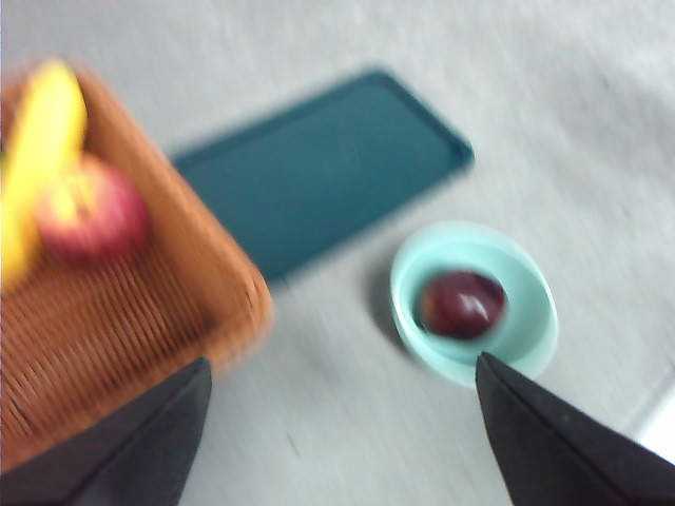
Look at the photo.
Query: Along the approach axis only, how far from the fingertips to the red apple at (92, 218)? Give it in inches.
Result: 7.6 inches in the pointing direction.
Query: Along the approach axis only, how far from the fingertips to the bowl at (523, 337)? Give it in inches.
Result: 8.0 inches in the pointing direction.
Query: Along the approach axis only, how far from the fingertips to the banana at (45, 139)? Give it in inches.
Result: 9.7 inches in the pointing direction.
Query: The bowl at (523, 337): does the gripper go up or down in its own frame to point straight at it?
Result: For pointing at the bowl at (523, 337), the required vertical shift in the tool frame is down.
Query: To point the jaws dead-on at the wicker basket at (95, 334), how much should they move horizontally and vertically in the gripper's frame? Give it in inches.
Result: It's 6.9 inches to the left and 3.9 inches down.
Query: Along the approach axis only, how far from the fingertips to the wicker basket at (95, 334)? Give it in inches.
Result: 7.5 inches in the pointing direction.
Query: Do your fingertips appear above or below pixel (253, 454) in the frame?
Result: In the frame, the fingertips are above pixel (253, 454).
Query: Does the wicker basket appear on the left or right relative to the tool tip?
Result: For the wicker basket, it's left.
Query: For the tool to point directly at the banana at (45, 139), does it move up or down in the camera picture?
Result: Go up.
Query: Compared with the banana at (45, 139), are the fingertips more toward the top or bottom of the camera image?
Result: The fingertips are closer to the bottom edge than the banana at (45, 139).
